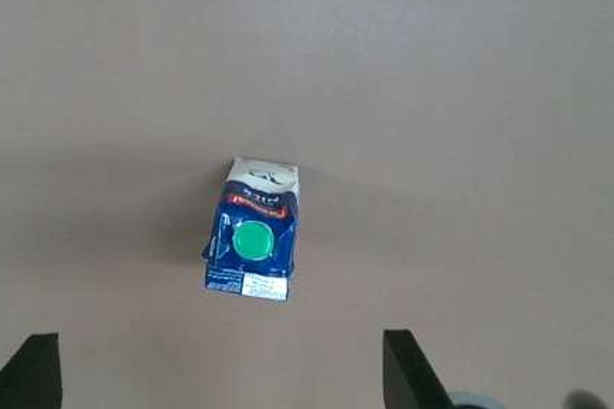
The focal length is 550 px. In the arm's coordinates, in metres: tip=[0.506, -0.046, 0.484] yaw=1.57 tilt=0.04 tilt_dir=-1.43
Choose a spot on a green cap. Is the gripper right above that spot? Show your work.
Green cap: at (252, 238)
Spot straight below the gripper: (263, 140)
Error right in the image: about -0.005 m
Error up in the image: about -0.056 m
Image right, in the arm's axes = (cos(yaw), sin(yaw)) = (cos(1.57), sin(1.57)) = (0.001, 1.000)
Image up, in the arm's axes = (-sin(yaw), cos(yaw)) = (-1.000, 0.001)
Move = error right * image right + error up * image up = -0.005 * (0.001, 1.000) + (-0.056) * (-1.000, 0.001) = (0.056, -0.005) m
Target = tip + move = (0.506, -0.046) + (0.056, -0.005) = (0.562, -0.051) m
Distance to move = sqrt(0.056^2 + (-0.005)^2) = 0.056 m
Lined up (within 0.02 m)? 0.056 >= 0.02, so no
